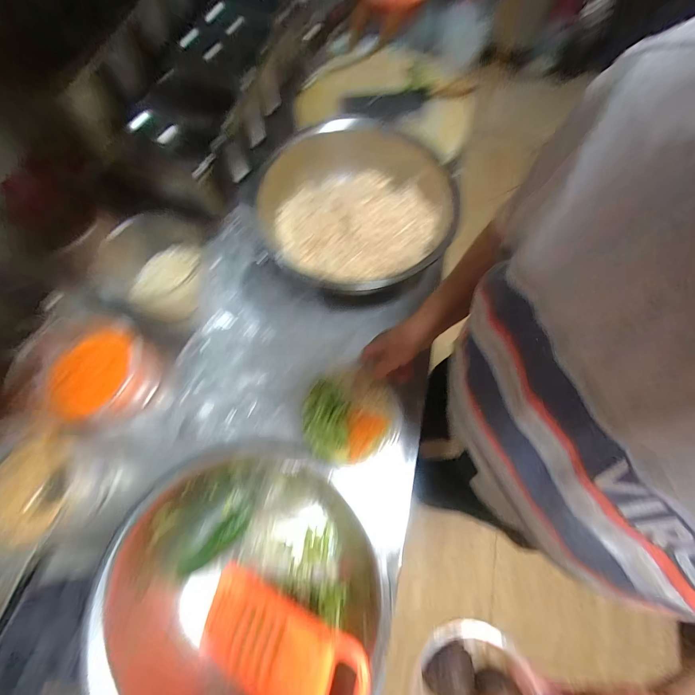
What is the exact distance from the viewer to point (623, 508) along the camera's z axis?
20.8 centimetres

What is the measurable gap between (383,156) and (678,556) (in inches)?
31.84

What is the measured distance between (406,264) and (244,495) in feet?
1.560

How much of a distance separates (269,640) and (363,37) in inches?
52.01

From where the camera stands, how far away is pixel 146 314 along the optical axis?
55.7 cm

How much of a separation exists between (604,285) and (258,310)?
45.9cm

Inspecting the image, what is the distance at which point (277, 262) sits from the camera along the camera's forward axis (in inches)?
19.97

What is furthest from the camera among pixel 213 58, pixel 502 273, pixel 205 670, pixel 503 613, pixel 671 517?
pixel 503 613

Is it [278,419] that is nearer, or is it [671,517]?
[671,517]

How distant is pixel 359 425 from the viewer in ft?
1.619

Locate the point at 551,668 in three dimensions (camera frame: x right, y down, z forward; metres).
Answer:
(0.763, 1.201, 1.174)

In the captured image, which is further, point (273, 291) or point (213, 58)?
point (213, 58)

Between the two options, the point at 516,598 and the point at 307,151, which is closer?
the point at 307,151

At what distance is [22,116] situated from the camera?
484 mm

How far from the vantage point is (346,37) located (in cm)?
83.5

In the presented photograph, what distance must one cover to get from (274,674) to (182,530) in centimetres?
20.6

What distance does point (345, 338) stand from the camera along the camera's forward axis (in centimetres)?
57.8

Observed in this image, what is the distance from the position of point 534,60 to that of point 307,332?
2.558 meters

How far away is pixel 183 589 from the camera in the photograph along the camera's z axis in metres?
0.432

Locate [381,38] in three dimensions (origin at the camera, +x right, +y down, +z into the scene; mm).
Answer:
(92, -843, 856)

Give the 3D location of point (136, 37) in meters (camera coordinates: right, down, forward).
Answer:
(-0.391, -0.576, 0.582)

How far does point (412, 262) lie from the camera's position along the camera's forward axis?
0.595 meters

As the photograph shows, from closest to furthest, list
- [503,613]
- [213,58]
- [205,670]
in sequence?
[205,670] < [213,58] < [503,613]
